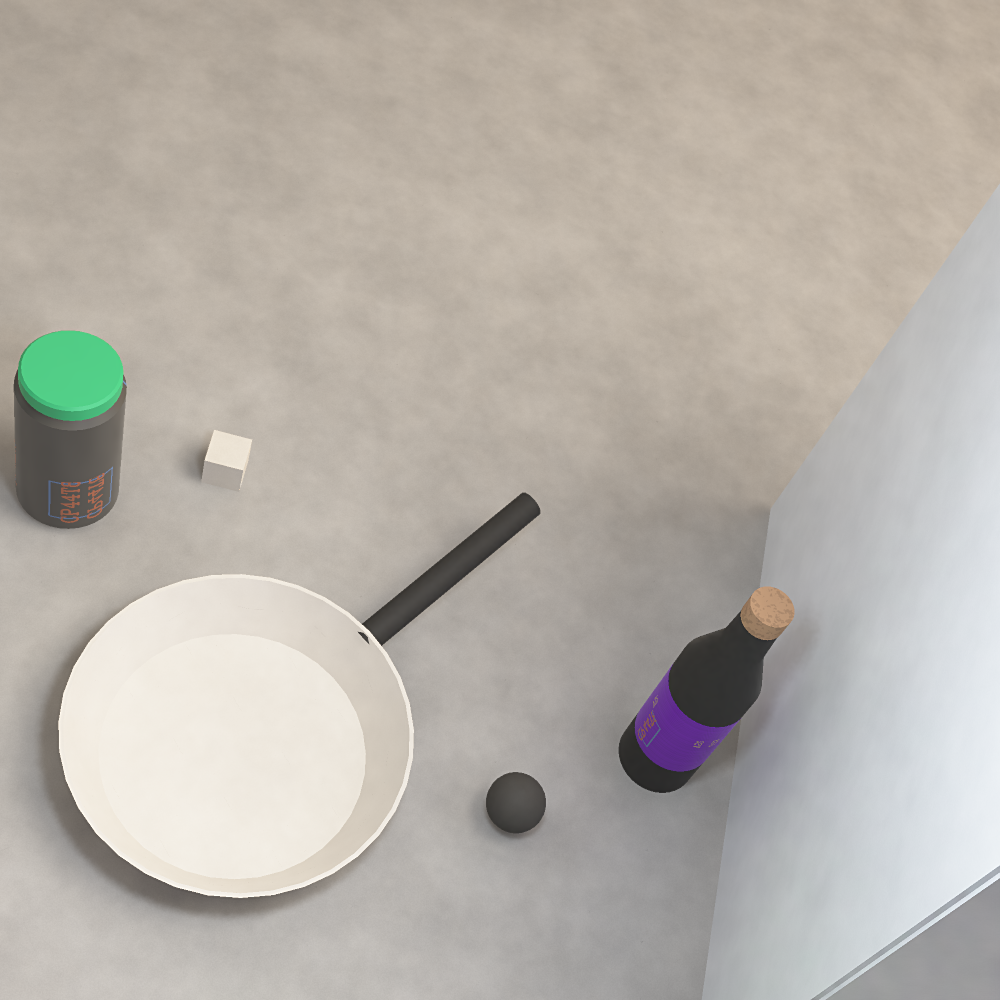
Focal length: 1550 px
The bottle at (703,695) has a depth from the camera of 41.1 inches.
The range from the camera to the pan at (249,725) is 43.5 inches.
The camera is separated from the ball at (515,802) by 42.6 inches.
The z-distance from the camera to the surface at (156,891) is 40.5 inches.
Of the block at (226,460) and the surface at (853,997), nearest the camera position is the surface at (853,997).
